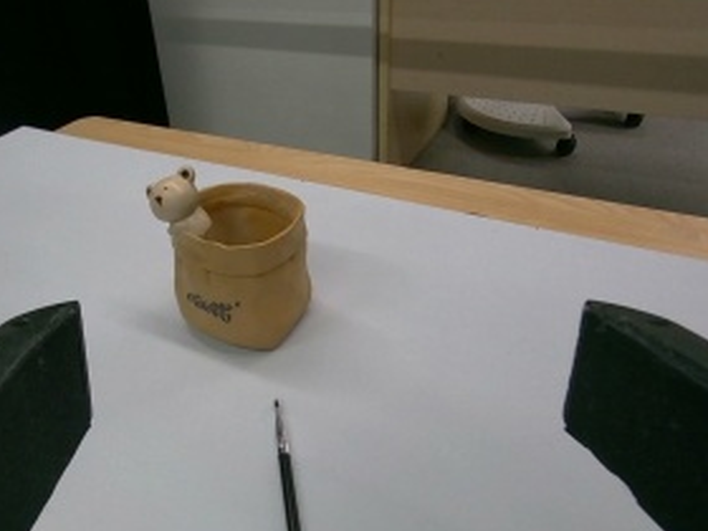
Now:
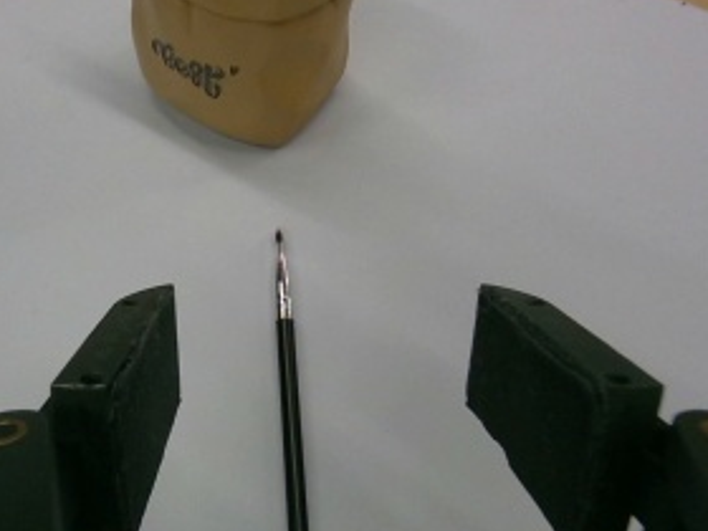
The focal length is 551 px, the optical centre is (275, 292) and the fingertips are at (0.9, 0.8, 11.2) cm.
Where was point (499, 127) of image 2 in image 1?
[427, 319]
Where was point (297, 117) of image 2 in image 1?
[281, 328]
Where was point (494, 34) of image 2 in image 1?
[416, 263]
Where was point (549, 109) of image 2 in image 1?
[462, 304]
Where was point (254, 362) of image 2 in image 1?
[264, 487]
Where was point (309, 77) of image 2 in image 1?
[285, 303]
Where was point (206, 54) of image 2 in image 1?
[220, 297]
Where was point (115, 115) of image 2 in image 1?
[162, 341]
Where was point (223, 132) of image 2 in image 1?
[235, 344]
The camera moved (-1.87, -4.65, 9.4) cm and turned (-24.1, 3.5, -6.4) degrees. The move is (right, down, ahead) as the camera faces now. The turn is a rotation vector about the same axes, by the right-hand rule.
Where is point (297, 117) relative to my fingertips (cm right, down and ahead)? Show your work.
In image 1: (281, 328)
Lens distortion: small
With the camera's turn undone = (281, 328) rotated by (24.1, -3.5, 6.4) degrees = (256, 86)
Shift in x = 256 - 297 = -41 px
Pixels from centre = 256 - 275 = -19 px
Depth = (focal length * move right - pixels from centre * move ahead) / shift = (551 * (-1.87) - (-19) * 9.4) / (-41) = (-1030.37 - (-178.6)) / (-41) = -851.77 / (-41) = 20.8 cm
Right of the camera = (x - centre x) * depth / focal length = (297 - 275) * 20.8 / 551 = 0.8 cm
Down from the camera = (y - centre y) * depth / focal length = (117 - 292) * 20.8 / 551 = -6.6 cm
Offset = (right, down, depth) - fingertips = (0.8, -6.6, 20.8) - (0.9, 0.8, 11.2) = (-0.1, -7.4, 9.6) cm
Is that point where the fingertips would close? no
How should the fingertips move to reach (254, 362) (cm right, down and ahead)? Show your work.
In image 1: (264, 487)
Lens distortion: small
With the camera's turn undone = (264, 487) rotated by (24.1, -3.5, 6.4) degrees = (223, 244)
Shift in y = 244 - 362 = -118 px
Pixels from centre = 244 - 292 = -48 px
Depth = (focal length * move down - pixels from centre * move ahead) / shift = (551 * (-4.65) - (-48) * 9.4) / (-118) = (-2562.15 - (-451.2)) / (-118) = -2110.95 / (-118) = 17.9 cm
Right of the camera = (x - centre x) * depth / focal length = (254 - 275) * 17.9 / 551 = -0.7 cm
Down from the camera = (y - centre y) * depth / focal length = (362 - 292) * 17.9 / 551 = 2.3 cm
Offset = (right, down, depth) - fingertips = (-0.7, 2.3, 17.9) - (0.9, 0.8, 11.2) = (-1.6, 1.5, 6.7) cm
Is that point where the fingertips would close? no
